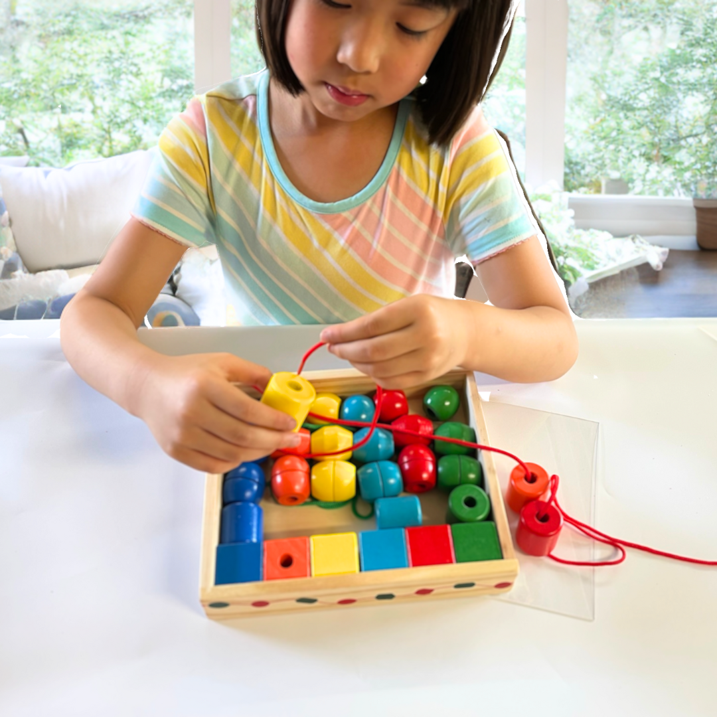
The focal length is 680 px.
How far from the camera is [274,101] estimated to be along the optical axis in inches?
31.3

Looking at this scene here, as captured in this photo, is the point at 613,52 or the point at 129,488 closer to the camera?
the point at 129,488

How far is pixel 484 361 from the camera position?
0.65m

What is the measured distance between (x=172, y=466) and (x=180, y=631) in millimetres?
168

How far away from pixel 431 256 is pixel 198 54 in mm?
1491

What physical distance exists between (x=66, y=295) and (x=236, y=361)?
1097 millimetres

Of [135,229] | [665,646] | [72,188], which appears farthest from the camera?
[72,188]

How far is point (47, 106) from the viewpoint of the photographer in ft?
6.65

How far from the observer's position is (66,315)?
70cm

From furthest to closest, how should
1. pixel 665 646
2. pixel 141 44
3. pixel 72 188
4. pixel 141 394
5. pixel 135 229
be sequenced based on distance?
pixel 141 44 > pixel 72 188 > pixel 135 229 > pixel 141 394 > pixel 665 646

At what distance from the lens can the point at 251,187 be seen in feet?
2.63

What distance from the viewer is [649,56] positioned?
6.88ft

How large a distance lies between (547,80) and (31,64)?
1.55m

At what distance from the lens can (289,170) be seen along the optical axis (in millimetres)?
799

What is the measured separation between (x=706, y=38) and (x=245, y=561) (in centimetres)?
228

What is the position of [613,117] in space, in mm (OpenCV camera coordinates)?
(809, -764, 2158)

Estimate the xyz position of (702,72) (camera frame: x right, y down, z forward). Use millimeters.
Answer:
(1070, -890, 2111)

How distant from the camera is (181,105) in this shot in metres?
2.09

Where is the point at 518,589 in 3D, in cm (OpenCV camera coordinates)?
(12, 17, 51)

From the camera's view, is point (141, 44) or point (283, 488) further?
point (141, 44)

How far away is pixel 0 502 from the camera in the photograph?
0.58m

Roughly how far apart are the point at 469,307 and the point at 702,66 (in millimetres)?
1967

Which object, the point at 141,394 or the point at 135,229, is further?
the point at 135,229
